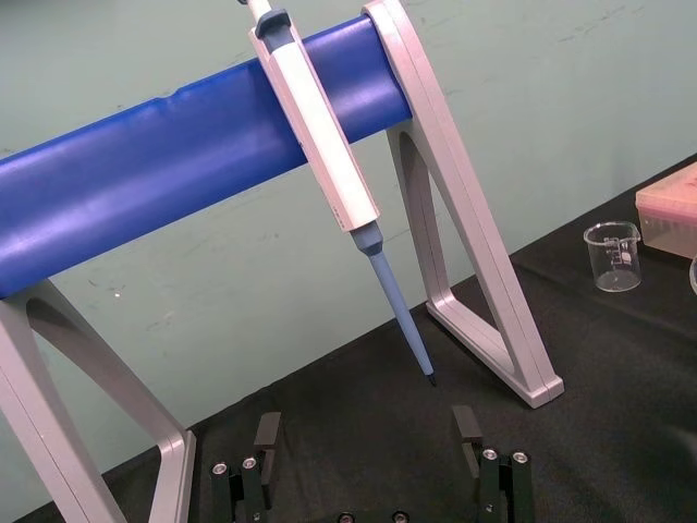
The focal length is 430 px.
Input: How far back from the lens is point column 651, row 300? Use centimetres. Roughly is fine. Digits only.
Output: 32
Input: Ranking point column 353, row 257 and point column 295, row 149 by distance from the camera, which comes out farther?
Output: point column 353, row 257
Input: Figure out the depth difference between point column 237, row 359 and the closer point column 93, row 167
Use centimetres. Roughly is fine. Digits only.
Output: 50
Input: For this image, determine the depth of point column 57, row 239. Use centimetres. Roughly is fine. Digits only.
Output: 23
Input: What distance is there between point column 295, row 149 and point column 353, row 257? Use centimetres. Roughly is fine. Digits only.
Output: 49
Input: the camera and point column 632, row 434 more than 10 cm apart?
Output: yep
